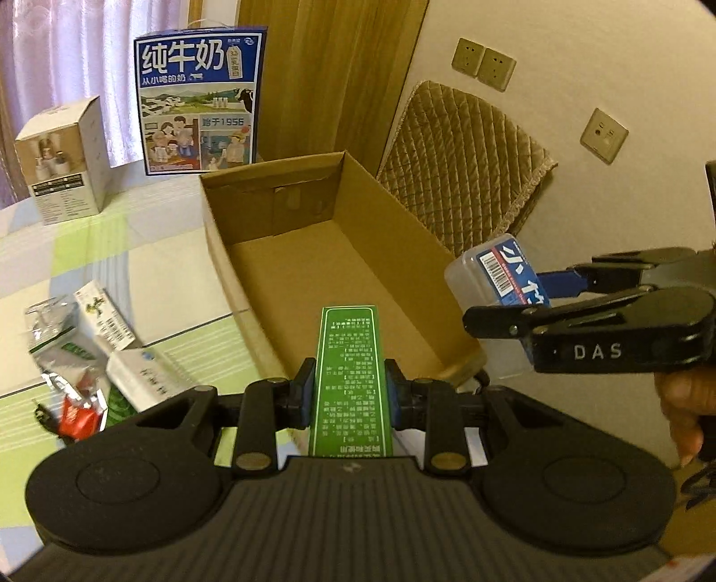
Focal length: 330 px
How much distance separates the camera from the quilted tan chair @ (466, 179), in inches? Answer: 28.7 in
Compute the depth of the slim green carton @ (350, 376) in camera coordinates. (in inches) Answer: 4.8 in
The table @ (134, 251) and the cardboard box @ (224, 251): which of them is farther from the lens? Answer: The table
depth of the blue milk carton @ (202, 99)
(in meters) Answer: 0.462 m
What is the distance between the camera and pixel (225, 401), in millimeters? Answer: 95 mm
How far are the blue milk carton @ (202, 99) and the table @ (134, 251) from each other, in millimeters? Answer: 277 mm
